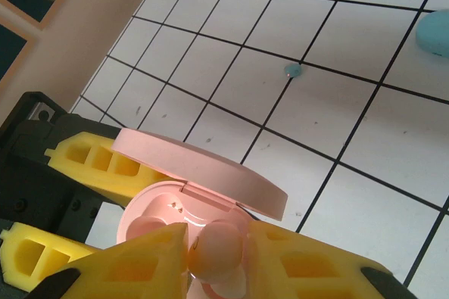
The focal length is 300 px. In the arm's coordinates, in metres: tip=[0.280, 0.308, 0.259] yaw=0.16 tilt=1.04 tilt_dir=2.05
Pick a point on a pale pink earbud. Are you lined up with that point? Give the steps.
Pale pink earbud: at (216, 245)
Spot straight below the gripper: (219, 237)
Gap right in the picture ≈ 0.000 m
Gap up in the picture ≈ -0.003 m
Picture right, in the arm's axes = (cos(yaw), sin(yaw)) = (cos(0.16), sin(0.16)) = (0.987, 0.159)
Picture up, in the arm's axes = (-sin(yaw), cos(yaw)) = (-0.159, 0.987)
Move = gap right × picture right + gap up × picture up = 0.000 × (0.987, 0.159) + (-0.003) × (-0.159, 0.987) = (0.000, -0.003) m
Target = tip + move = (0.280, 0.308) + (0.000, -0.003) = (0.280, 0.305) m
Distance to move = √(0.000² + (-0.003)²) = 0.003 m
Lined up (within 0.02 m)? 0.003 < 0.02, so yes
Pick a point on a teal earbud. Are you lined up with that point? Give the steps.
Teal earbud: at (294, 70)
Spot straight below the gripper: (219, 237)
Gap right in the picture ≈ -0.007 m (measured in the arm's xy plane; from this camera angle, the point appears right of the landing spot)
Gap up in the picture ≈ 0.226 m
Picture right, in the arm's axes = (cos(yaw), sin(yaw)) = (cos(0.16), sin(0.16)) = (0.987, 0.159)
Picture up, in the arm's axes = (-sin(yaw), cos(yaw)) = (-0.159, 0.987)
Move = gap right × picture right + gap up × picture up = -0.007 × (0.987, 0.159) + 0.226 × (-0.159, 0.987) = (-0.043, 0.222) m
Target = tip + move = (0.280, 0.308) + (-0.043, 0.222) = (0.237, 0.530) m
Distance to move = √((-0.043)² + 0.222²) = 0.226 m
Lined up (within 0.02 m)? 0.226 ≥ 0.02, so no
